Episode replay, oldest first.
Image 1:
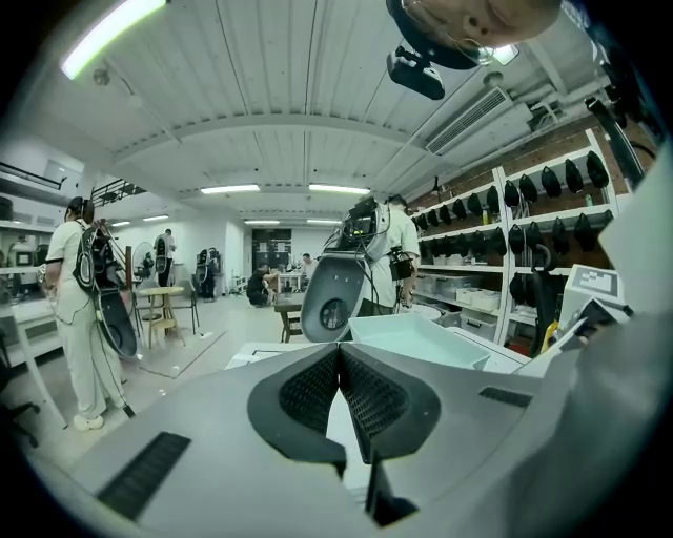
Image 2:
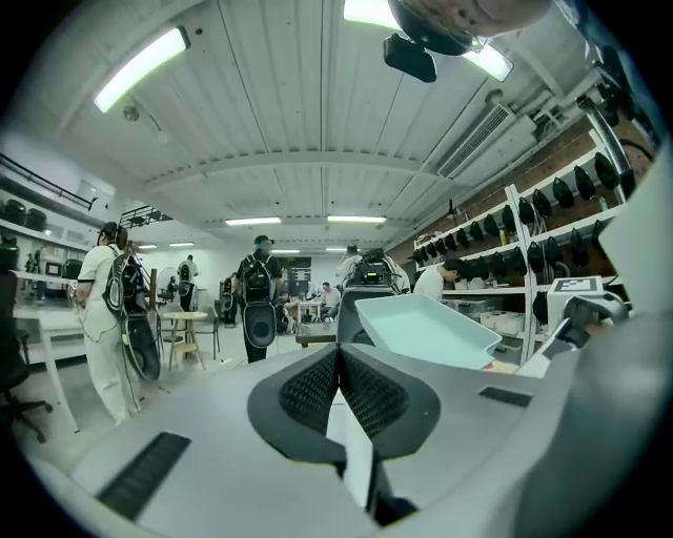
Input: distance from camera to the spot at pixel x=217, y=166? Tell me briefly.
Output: The camera depth at the spot at pixel x=217, y=166 is 1.88m.
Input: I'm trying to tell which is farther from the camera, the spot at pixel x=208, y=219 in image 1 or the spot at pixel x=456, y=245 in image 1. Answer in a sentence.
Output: Ranking the spot at pixel x=208, y=219 in image 1 and the spot at pixel x=456, y=245 in image 1 by depth, the farther comes out as the spot at pixel x=208, y=219 in image 1.
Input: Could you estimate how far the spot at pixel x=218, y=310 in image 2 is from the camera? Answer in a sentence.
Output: The distance between the lens and the spot at pixel x=218, y=310 in image 2 is 4.32m.
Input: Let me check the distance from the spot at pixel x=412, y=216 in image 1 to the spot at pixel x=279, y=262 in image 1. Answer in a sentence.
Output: The 3D distance between the spot at pixel x=412, y=216 in image 1 and the spot at pixel x=279, y=262 in image 1 comes to 4.11m.
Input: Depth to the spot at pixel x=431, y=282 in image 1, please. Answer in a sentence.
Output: Along the camera's viewing axis, the spot at pixel x=431, y=282 in image 1 is 2.30m out.
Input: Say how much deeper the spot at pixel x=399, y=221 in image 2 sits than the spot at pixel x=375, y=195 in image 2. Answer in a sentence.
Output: Relative to the spot at pixel x=375, y=195 in image 2, the spot at pixel x=399, y=221 in image 2 is further back by 1.10m.
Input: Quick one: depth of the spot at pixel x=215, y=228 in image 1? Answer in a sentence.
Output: Measured from the camera, the spot at pixel x=215, y=228 in image 1 is 4.28m away.
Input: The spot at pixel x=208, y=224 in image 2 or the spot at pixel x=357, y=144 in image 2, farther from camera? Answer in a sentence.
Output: Measured from the camera, the farther of the spot at pixel x=208, y=224 in image 2 and the spot at pixel x=357, y=144 in image 2 is the spot at pixel x=208, y=224 in image 2.
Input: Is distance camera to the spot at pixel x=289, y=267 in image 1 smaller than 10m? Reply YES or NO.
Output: YES
